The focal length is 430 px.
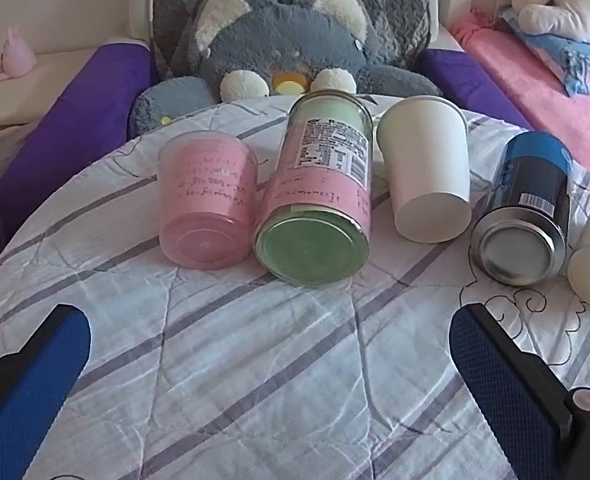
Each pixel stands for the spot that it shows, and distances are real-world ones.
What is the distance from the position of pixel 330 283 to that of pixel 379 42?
0.823 meters

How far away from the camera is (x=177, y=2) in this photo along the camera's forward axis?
33.51 inches

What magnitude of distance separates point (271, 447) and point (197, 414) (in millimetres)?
40

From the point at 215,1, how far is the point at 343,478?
35.18 inches

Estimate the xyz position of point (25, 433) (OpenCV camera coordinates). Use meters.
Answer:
(-0.054, 0.043, 0.071)

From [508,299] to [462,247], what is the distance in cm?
5.1

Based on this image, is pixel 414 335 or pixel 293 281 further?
pixel 293 281

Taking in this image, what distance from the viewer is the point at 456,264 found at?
0.912ft

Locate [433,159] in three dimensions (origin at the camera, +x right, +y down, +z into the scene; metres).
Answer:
(0.091, -0.050, 0.269)

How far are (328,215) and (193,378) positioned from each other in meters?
0.110

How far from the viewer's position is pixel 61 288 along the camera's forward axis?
244mm

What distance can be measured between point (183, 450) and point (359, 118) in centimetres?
24.0

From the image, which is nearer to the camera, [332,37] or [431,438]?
[431,438]

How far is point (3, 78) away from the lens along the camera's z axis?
3.201 ft

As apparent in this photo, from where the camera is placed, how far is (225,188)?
0.247 meters

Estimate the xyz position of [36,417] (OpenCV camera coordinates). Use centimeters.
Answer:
(-5.5, 4.1, 7.7)

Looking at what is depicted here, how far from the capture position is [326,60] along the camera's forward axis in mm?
814

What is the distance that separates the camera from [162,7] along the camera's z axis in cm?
85.5

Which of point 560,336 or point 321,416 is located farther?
point 560,336

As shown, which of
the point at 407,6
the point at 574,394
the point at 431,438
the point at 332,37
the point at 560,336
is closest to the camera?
the point at 574,394

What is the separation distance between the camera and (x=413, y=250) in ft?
0.940

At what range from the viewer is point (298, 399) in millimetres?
210

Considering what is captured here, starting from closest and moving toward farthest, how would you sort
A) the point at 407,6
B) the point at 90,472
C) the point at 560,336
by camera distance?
the point at 90,472 < the point at 560,336 < the point at 407,6
